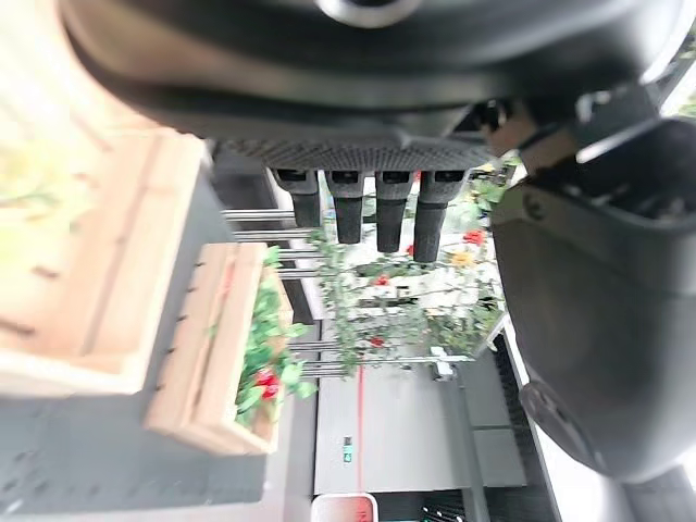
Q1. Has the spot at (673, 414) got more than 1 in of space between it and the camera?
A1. yes

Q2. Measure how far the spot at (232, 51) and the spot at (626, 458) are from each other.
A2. 10.4 cm

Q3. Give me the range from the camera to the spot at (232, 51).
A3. 4.6 cm

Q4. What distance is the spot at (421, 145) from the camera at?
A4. 6.5 cm

